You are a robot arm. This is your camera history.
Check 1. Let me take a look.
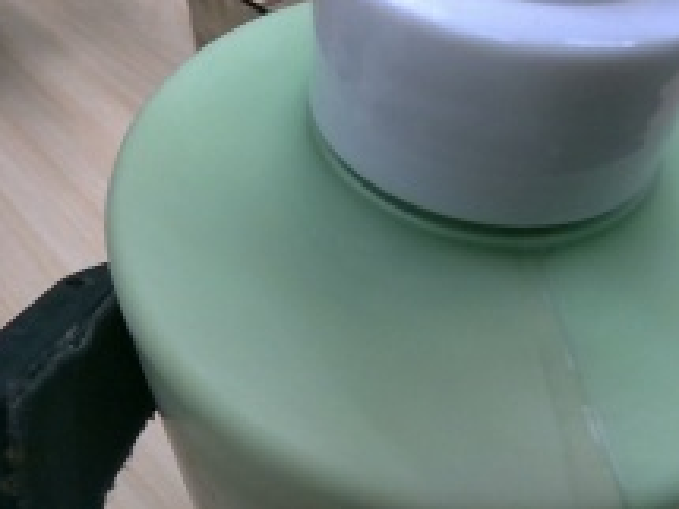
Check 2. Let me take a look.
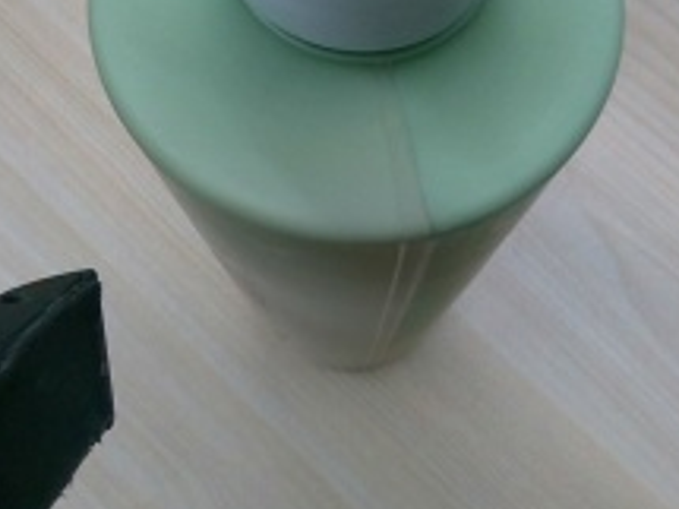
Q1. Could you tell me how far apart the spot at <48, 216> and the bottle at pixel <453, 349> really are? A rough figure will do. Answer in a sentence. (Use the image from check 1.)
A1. The segment joining the spot at <48, 216> and the bottle at pixel <453, 349> has a length of 0.29 m.

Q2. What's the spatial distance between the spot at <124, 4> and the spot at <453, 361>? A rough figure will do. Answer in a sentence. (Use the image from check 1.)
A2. Taking depth into account, the spot at <124, 4> and the spot at <453, 361> are 0.43 m apart.

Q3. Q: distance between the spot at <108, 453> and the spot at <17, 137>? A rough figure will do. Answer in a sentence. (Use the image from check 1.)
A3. The spot at <17, 137> lies at a distance from the spot at <108, 453> of about 0.31 m.

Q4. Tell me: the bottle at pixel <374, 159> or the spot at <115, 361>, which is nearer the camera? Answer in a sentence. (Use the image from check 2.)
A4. Weighing the bottle at pixel <374, 159> against the spot at <115, 361> for camera distance, the nearer is the bottle at pixel <374, 159>.

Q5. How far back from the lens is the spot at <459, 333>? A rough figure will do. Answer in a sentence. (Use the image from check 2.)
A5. The estimated depth of the spot at <459, 333> from the camera is 0.27 m.

